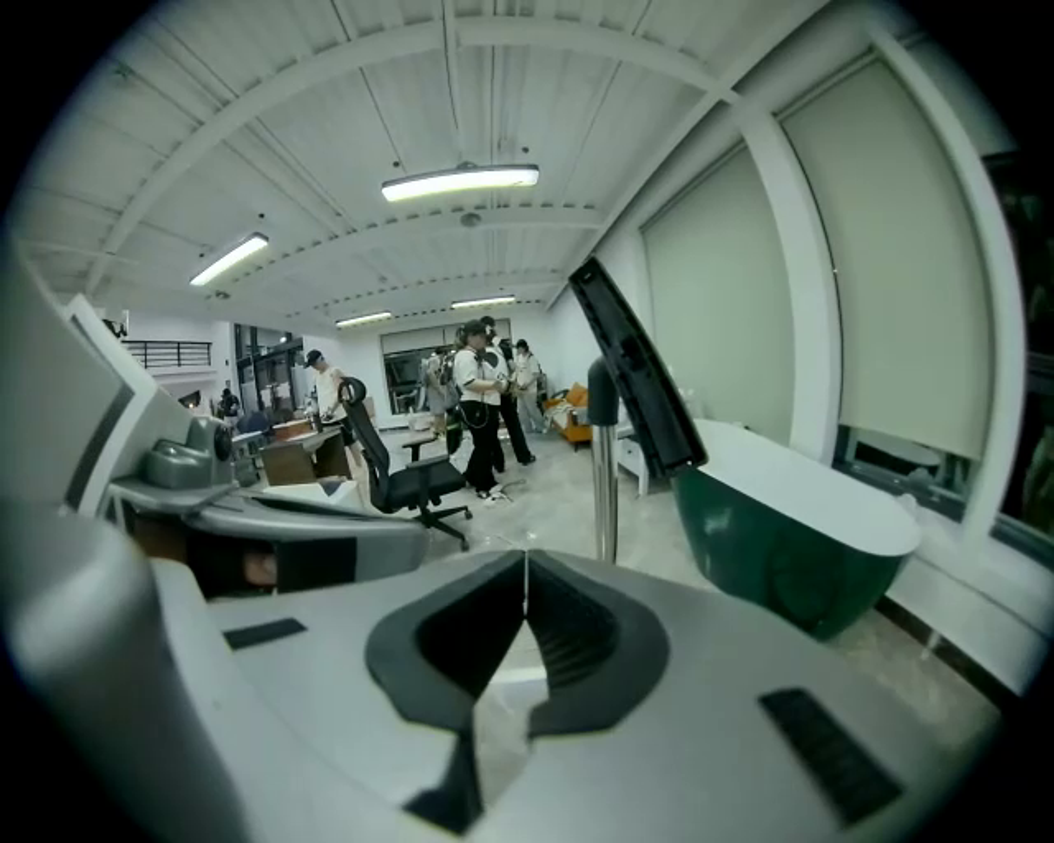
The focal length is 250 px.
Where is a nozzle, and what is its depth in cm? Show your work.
Location: (638, 377)
Edge pixels: (611, 376), (659, 355)
Size in the image = sqrt((659 - 611)^2 + (376 - 355)^2) = 52 px
True size ≈ 4.9 cm
Depth = focal length * true size / size in the image = 250 * 4.9 / 52 = 23.6 cm
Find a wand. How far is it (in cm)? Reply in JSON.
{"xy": [601, 486], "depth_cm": 30.4}
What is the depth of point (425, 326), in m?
4.407
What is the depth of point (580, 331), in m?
4.098
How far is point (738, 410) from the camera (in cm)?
148.8
